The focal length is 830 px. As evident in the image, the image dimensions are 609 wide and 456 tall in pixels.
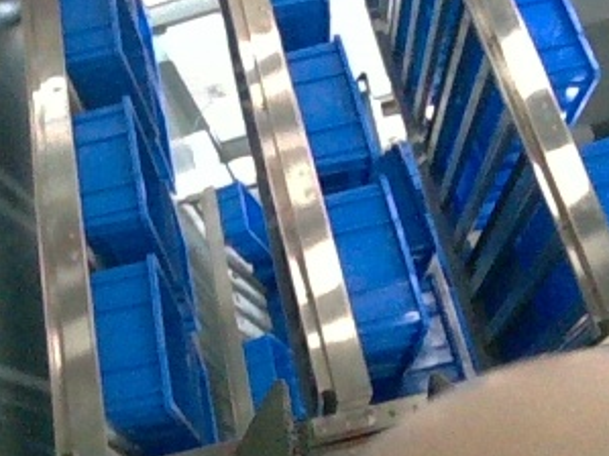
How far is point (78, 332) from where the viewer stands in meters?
1.733

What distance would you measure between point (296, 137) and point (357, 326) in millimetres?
442

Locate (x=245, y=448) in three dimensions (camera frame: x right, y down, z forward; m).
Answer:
(-0.007, 0.025, 0.094)

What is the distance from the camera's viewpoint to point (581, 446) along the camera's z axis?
0.071 meters

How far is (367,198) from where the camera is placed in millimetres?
1809

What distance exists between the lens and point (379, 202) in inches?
70.66

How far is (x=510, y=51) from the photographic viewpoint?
72.23 inches

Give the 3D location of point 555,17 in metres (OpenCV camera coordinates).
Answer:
(0.596, -0.503, 1.958)

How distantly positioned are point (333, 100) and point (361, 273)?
434mm

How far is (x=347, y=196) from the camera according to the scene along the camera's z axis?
1.804 metres

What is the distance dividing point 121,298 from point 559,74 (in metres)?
1.115

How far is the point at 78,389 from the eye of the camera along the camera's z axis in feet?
5.531

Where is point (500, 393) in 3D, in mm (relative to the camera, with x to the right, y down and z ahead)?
(18, 16, 78)

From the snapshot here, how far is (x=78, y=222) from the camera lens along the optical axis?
6.011 feet

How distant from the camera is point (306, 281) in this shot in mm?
1693
